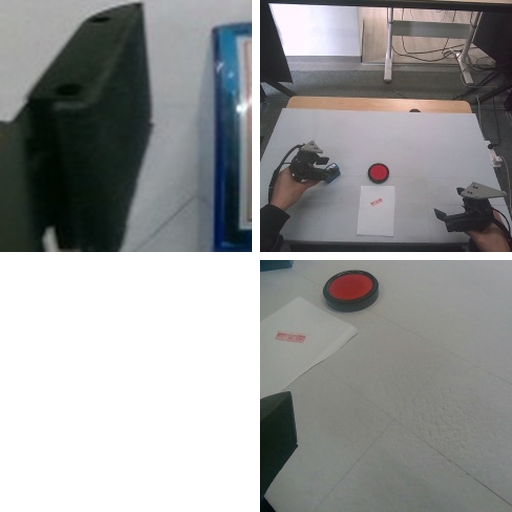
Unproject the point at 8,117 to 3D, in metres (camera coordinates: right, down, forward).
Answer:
(-0.032, -0.003, 0.166)

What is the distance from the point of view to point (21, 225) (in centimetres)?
6.6

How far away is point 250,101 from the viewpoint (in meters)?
0.10

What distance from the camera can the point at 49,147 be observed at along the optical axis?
0.08 meters

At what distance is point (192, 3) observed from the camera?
173 mm

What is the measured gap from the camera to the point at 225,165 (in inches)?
4.10

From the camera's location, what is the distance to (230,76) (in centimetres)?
10.6

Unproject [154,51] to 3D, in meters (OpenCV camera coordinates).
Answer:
(0.009, -0.023, 0.169)

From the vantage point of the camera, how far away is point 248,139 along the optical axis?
0.10 metres

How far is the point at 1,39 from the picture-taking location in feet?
0.57

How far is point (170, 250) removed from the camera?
0.490 feet
